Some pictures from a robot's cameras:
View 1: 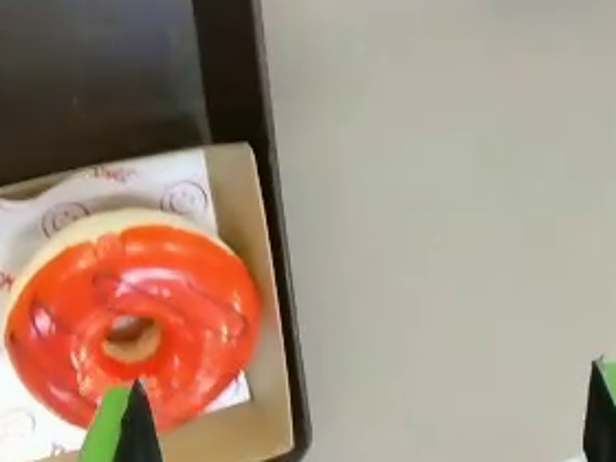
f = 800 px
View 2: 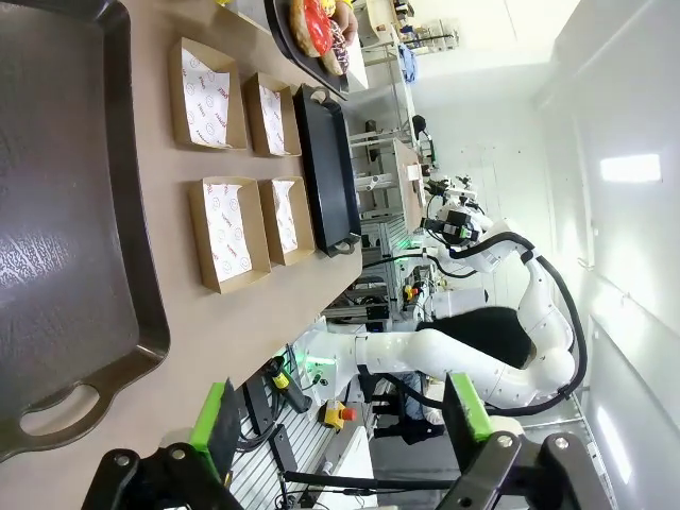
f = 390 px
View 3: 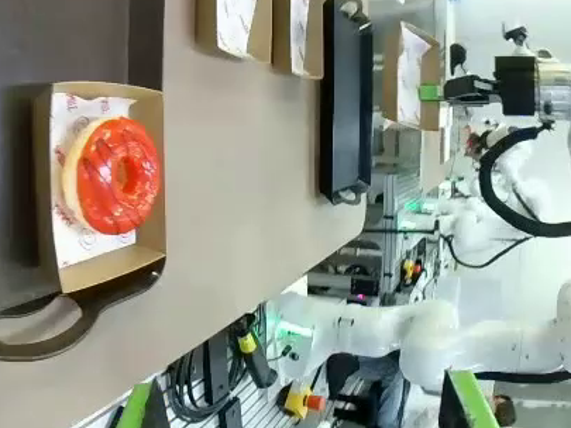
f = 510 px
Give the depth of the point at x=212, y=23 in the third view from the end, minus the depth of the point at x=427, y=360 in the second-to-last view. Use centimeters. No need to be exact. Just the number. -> -63
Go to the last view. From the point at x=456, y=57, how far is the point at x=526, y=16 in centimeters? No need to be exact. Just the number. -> 122
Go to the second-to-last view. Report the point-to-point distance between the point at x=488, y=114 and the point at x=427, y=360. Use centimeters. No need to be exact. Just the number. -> 407
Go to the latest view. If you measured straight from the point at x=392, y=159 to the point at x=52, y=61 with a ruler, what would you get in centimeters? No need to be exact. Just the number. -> 231
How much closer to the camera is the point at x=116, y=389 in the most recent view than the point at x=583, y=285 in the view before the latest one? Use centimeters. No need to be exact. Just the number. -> 305
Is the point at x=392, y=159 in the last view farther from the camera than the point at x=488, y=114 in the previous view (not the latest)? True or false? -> false
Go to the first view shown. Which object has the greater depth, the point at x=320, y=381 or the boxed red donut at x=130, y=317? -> point at x=320, y=381
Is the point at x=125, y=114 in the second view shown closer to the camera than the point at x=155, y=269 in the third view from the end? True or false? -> false
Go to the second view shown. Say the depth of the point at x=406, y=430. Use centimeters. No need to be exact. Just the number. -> 297
